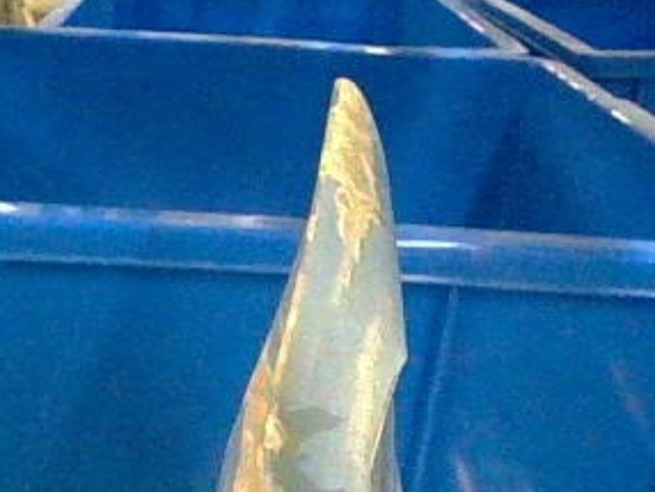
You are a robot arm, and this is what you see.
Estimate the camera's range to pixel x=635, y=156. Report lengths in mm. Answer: 465 mm.
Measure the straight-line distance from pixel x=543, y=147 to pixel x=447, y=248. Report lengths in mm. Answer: 312 mm.
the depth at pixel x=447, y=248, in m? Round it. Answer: 0.29 m.
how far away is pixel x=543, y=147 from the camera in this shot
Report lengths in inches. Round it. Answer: 23 in.
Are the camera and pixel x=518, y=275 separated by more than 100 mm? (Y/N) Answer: Y.
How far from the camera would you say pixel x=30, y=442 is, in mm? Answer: 321 mm.
